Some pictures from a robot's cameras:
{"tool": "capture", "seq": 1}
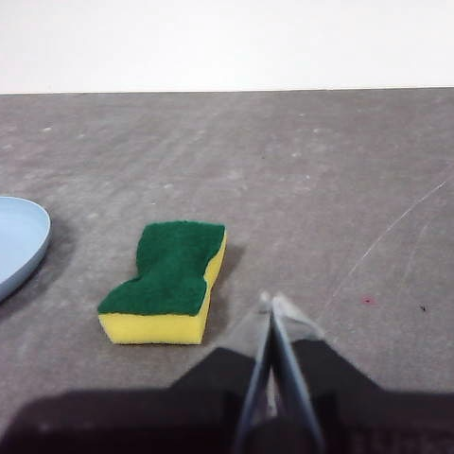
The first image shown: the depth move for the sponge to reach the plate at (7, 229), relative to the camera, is farther
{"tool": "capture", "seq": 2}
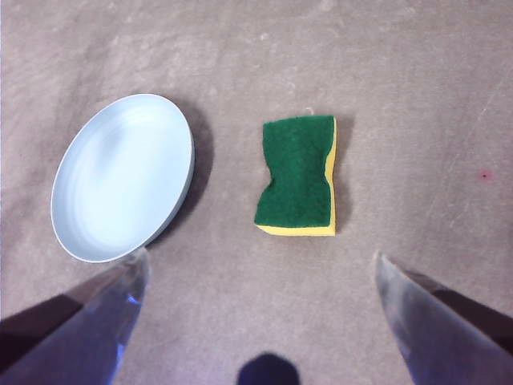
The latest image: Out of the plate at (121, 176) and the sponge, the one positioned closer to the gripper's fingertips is the sponge.
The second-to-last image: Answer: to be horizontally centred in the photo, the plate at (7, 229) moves right.
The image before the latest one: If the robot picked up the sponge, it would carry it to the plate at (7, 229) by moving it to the left in the frame.
